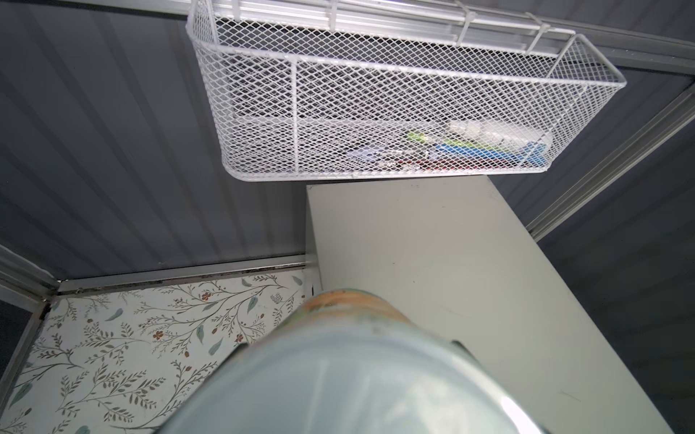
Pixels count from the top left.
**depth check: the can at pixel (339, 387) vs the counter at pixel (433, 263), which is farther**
The counter

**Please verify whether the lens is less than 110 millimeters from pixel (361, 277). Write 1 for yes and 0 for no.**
0

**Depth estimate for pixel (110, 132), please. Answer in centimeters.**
~30.0 centimeters

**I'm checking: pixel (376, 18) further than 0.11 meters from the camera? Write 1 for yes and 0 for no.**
1

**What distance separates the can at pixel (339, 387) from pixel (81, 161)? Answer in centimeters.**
~44.2 centimeters

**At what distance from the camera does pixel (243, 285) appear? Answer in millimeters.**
~520 millimeters

